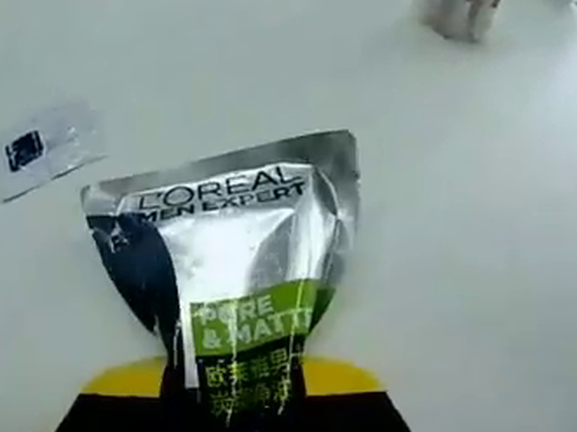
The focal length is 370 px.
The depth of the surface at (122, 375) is 92 millimeters.
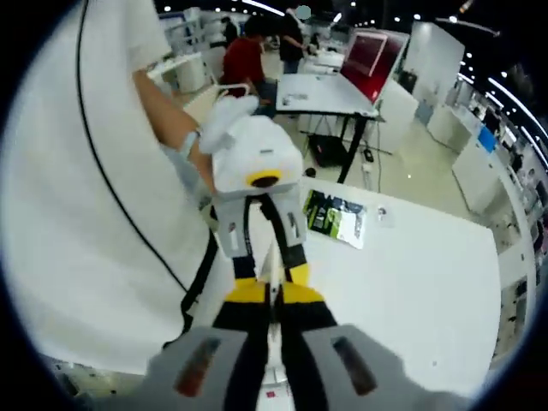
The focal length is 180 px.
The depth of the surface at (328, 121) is 1622 millimeters.
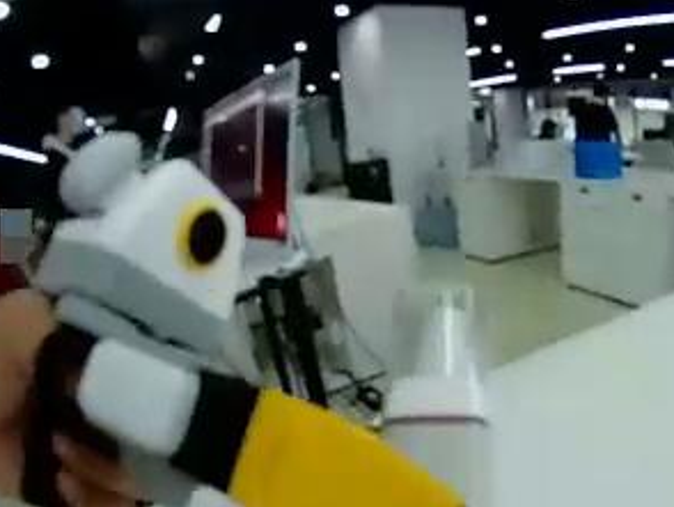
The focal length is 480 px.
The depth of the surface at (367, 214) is 2024 millimeters.
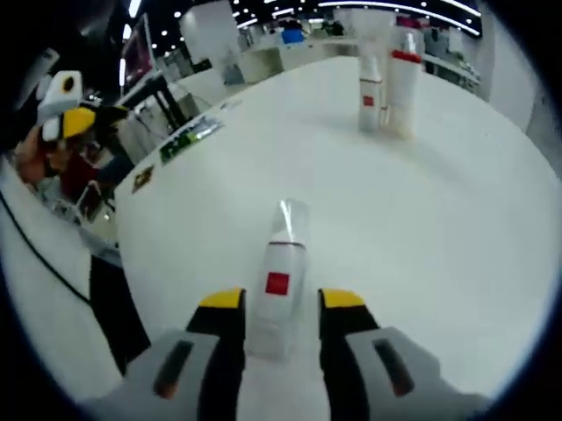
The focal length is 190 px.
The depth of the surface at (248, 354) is 107 millimeters.
